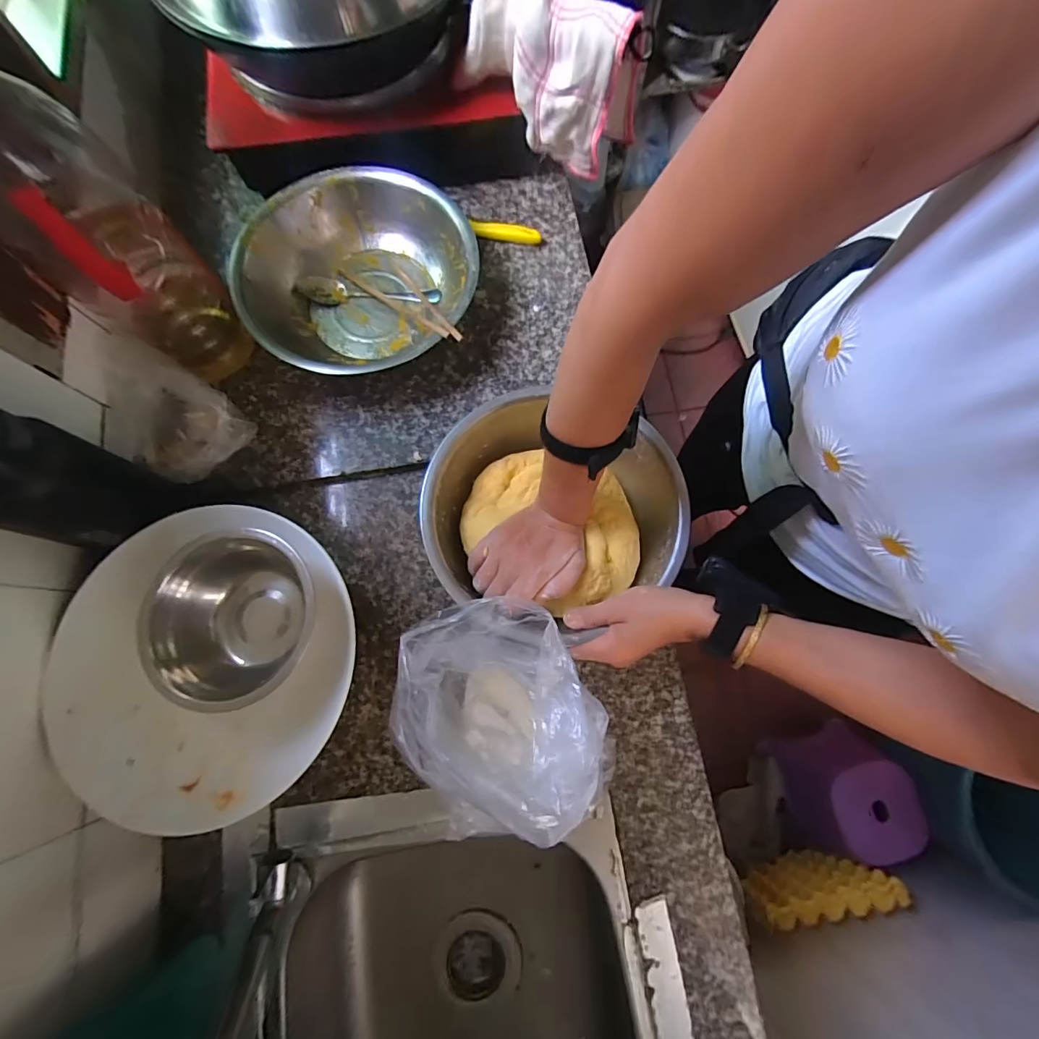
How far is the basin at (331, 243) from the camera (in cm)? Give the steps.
Edges: (226, 272), (479, 272)
Real size ≈ 31.0 cm
Size in pixels = 479 − 226 = 253 px
Focal length ≈ 460 px
Distance = focal length × real size ÷ size in pixels = 460 × 31.0 ÷ 253 = 56.4 cm
